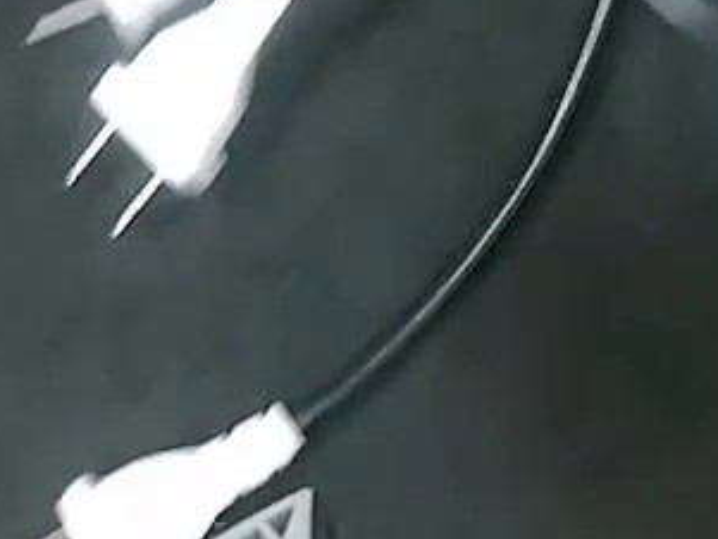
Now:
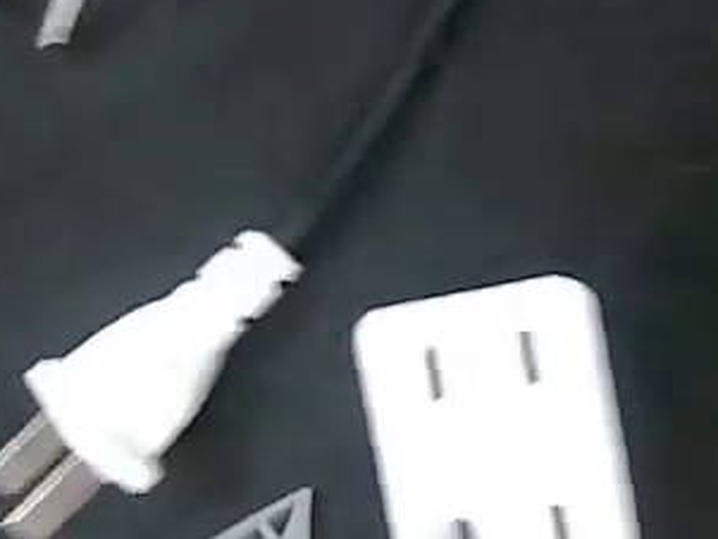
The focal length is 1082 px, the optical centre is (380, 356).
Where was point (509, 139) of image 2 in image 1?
[488, 360]
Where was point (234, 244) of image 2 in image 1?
[264, 411]
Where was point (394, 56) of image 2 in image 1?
[407, 278]
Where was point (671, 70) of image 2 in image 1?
[620, 328]
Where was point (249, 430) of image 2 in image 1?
out of view
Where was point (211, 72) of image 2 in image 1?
[256, 265]
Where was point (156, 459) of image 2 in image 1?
out of view
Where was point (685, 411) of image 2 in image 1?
out of view
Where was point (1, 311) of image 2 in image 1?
[50, 431]
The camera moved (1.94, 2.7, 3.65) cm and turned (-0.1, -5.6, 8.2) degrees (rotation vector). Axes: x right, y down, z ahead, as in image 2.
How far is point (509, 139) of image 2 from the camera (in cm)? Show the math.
Match in image 1: (488, 360)
Lens distortion: small
Corrected for the turn = (488, 360) rotated by (0.1, 5.6, -8.2) degrees = (595, 335)
Parallax in y = 335 − 139 = 196 px
Pixels from centre = 335 − 356 = -21 px
Depth = (focal length × move down − pixels from centre × move ahead) / parallax = (1082 × 2.7 − (-21) × 3.65) / 196 = (2921.4 − (-76.65)) / 196 = 2998.05 / 196 = 15.3 cm
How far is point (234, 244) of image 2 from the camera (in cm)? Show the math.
Match in image 1: (264, 411)
Lens distortion: small
Corrected for the turn = (264, 411) rotated by (0.1, 5.6, -8.2) degrees = (379, 417)
Parallax in y = 417 − 244 = 173 px
Pixels from centre = 417 − 356 = 61 px
Depth = (focal length × move down − pixels from centre × move ahead) / parallax = (1082 × 2.7 − 61 × 3.65) / 173 = (2921.4 − 222.65) / 173 = 2698.75 / 173 = 15.6 cm
